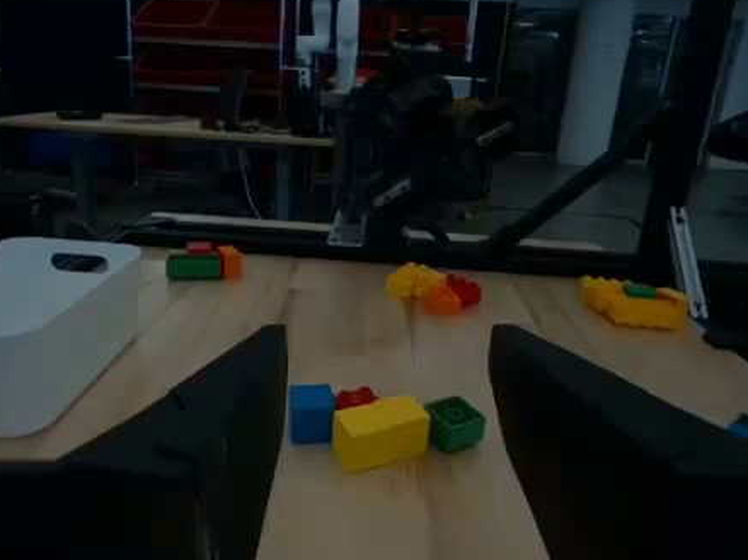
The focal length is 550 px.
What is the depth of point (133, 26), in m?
3.658
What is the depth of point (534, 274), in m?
0.760
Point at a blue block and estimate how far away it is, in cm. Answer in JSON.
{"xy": [310, 397], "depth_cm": 39.0}
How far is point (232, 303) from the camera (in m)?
0.613
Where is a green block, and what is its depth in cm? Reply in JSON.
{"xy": [457, 422], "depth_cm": 38.4}
